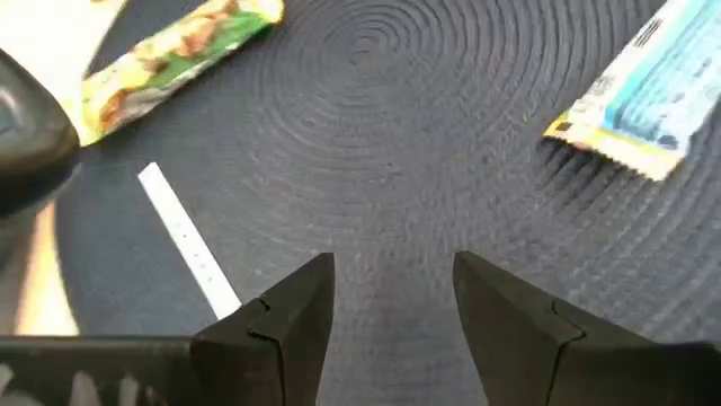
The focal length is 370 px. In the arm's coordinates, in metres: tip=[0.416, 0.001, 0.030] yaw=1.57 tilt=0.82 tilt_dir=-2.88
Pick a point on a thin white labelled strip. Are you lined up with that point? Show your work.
Thin white labelled strip: at (216, 288)
Going straight down, the gripper lands at: (413, 292)
Error right in the picture ≈ -0.086 m
Error up in the picture ≈ 0.007 m
Picture right, in the arm's axes = (cos(yaw), sin(yaw)) = (cos(1.57), sin(1.57)) = (0.001, 1.000)
Picture up, in the arm's axes = (-sin(yaw), cos(yaw)) = (-1.000, 0.001)
Move = error right * picture right + error up * picture up = -0.086 * (0.001, 1.000) + 0.007 * (-1.000, 0.001) = (-0.007, -0.086) m
Goal = tip + move = (0.416, 0.001) + (-0.007, -0.086) = (0.409, -0.085) m
Distance to move = sqrt((-0.007)^2 + (-0.086)^2) = 0.086 m
Lined up (within 0.02 m)? 0.086 >= 0.02, so no
